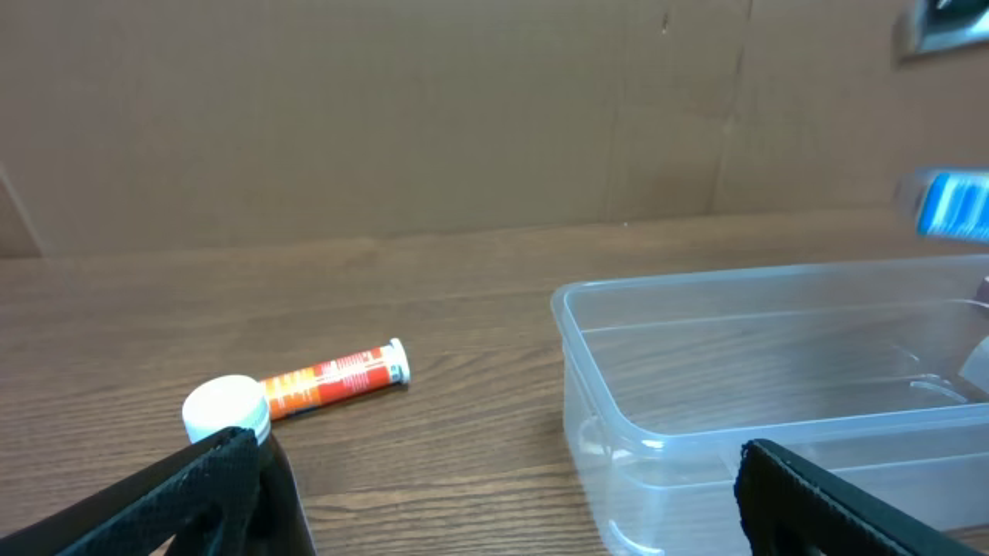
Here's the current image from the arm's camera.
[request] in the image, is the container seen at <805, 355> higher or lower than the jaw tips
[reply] The container seen at <805, 355> is higher in the image.
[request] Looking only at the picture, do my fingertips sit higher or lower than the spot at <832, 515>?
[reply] In the picture, the fingertips appear higher than the spot at <832, 515>.
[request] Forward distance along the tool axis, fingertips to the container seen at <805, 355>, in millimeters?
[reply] Something like 228 millimeters.
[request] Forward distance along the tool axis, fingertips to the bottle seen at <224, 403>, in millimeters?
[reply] Something like 84 millimeters.
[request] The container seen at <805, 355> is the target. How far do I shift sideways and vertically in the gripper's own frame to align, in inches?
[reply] The gripper should go 8.8 inches right and 5.3 inches down.
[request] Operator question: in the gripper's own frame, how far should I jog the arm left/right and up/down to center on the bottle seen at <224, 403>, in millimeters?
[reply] Aligning the claw with the bottle seen at <224, 403> in the gripper's frame takes 106 millimeters left and 58 millimeters down.
